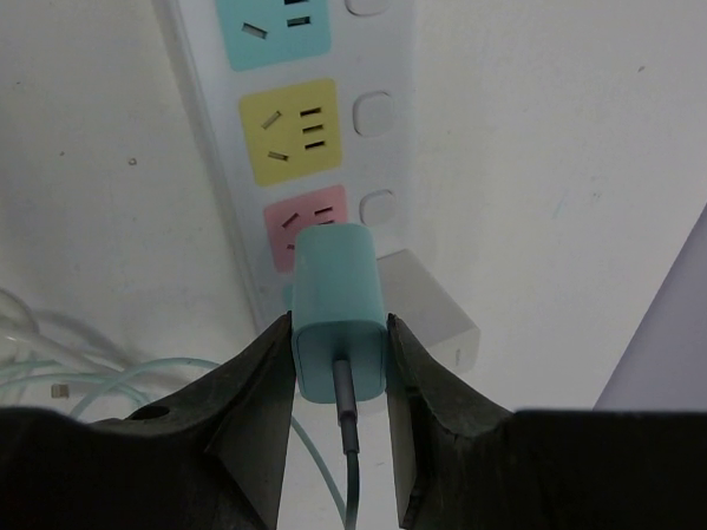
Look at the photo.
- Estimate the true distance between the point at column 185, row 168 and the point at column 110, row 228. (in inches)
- 1.5 inches
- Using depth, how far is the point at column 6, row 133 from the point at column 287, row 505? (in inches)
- 6.2 inches
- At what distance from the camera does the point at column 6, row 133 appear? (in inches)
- 6.0 inches
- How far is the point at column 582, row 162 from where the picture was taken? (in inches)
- 11.0 inches
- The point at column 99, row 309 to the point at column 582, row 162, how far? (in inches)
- 10.8 inches
